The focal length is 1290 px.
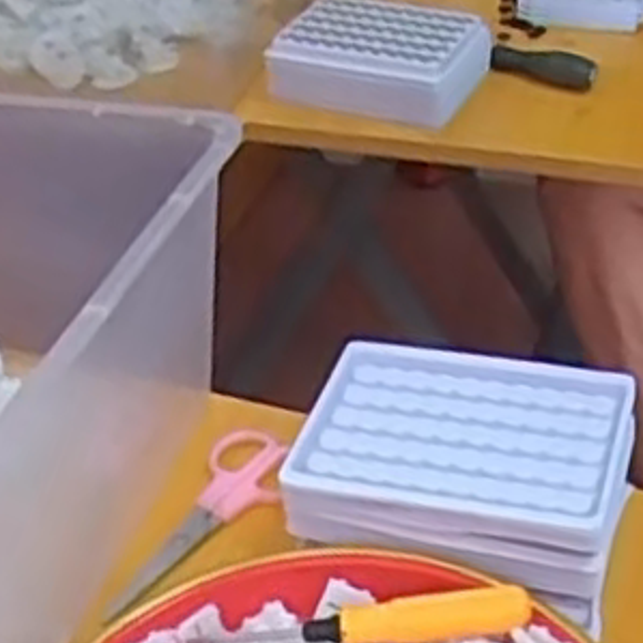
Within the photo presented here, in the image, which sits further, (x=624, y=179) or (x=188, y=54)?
(x=188, y=54)

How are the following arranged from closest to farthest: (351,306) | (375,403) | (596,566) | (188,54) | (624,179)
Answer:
1. (596,566)
2. (375,403)
3. (624,179)
4. (188,54)
5. (351,306)

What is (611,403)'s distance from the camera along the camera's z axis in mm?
545

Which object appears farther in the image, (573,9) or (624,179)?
(573,9)

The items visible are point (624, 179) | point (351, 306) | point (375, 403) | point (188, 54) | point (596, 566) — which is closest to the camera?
point (596, 566)

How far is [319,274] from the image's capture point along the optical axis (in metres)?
1.290

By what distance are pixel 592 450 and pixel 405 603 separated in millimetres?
106

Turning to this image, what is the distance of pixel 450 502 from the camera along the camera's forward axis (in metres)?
0.505

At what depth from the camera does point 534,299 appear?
51.07 inches

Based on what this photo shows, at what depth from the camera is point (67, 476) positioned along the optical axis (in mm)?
567

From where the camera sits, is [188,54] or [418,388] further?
[188,54]

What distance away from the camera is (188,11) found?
92.1 centimetres

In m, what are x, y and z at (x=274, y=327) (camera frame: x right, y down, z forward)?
(-0.049, 0.006, 1.357)

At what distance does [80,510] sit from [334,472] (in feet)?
0.385

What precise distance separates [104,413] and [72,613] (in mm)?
98

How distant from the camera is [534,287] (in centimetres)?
127.5

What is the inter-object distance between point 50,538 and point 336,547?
0.124m

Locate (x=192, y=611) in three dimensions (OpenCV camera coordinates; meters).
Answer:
(-0.049, 0.110, 0.498)

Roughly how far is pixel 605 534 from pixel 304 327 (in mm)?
872

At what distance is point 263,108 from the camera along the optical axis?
853 millimetres

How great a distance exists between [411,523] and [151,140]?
205mm

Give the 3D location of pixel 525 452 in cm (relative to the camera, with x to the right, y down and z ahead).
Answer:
(8.3, 5.3, 52.6)

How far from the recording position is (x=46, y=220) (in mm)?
624
